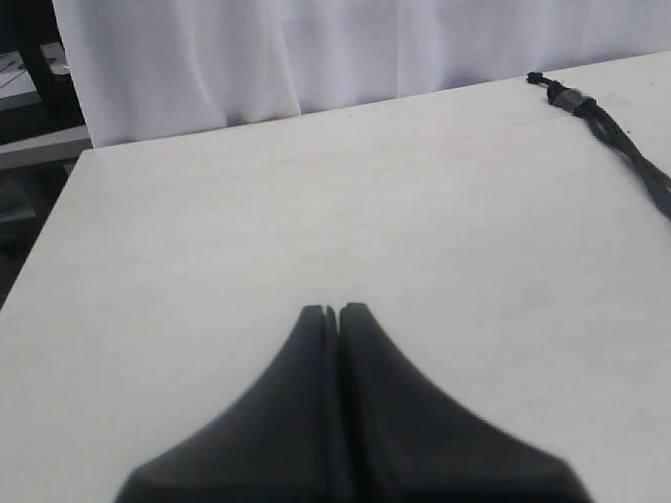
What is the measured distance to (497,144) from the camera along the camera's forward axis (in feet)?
1.783

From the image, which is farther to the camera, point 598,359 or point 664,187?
point 664,187

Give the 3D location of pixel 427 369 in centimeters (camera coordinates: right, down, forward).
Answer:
(5.8, 8.8, 32.3)

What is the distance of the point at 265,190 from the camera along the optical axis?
0.522m

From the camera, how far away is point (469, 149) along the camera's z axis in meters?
0.542

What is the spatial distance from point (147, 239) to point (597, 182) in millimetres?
409

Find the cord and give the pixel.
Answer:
(618,143)

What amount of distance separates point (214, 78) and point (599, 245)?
17.87 inches

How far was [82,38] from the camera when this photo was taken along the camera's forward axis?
0.574 m

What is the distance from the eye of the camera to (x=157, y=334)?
37.4 cm

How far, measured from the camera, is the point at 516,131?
560 millimetres

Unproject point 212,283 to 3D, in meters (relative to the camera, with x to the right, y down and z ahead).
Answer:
(-0.097, 0.044, 0.413)

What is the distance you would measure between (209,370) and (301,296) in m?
0.086

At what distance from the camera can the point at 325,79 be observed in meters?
0.642

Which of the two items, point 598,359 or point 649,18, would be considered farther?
point 649,18

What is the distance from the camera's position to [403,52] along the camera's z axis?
640mm

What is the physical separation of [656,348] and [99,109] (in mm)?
604

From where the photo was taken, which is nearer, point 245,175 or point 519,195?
point 519,195
